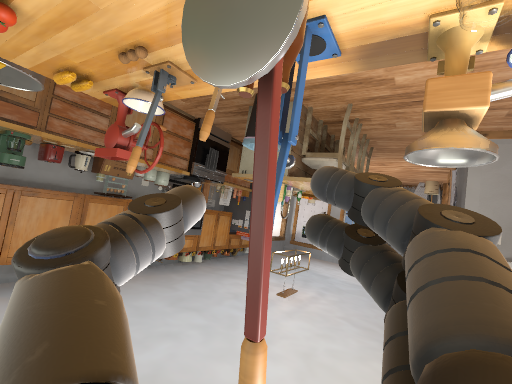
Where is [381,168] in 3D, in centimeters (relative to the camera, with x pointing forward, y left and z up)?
(552.1, -268.3, 50.2)

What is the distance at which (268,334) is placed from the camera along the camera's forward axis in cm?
252.8

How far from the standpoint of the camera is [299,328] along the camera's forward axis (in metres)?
2.772

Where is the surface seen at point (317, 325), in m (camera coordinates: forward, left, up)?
(2.924, -0.696, -1.511)

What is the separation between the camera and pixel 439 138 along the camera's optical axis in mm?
473

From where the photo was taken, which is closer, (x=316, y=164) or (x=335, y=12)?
(x=335, y=12)

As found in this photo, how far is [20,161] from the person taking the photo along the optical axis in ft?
7.724

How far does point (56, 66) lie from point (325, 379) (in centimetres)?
248.7

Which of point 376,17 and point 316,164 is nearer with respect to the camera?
point 376,17

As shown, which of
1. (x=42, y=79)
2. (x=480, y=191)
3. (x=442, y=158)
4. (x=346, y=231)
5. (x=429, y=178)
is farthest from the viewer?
(x=429, y=178)

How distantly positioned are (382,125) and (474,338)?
11.992 feet

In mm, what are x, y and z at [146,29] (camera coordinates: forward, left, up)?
(690, 293, 434)

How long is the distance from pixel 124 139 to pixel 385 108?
264.3cm

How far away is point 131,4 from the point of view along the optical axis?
607mm

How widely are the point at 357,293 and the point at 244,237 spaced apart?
2.452m

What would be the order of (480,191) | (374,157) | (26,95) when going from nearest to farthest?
(26,95) < (480,191) < (374,157)

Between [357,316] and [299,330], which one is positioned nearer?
[299,330]

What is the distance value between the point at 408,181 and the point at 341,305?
4179 mm

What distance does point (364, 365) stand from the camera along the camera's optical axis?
7.314 ft

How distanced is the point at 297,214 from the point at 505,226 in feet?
19.196

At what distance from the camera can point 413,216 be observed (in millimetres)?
94

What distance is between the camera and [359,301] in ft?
13.482

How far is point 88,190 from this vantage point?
3.403 metres
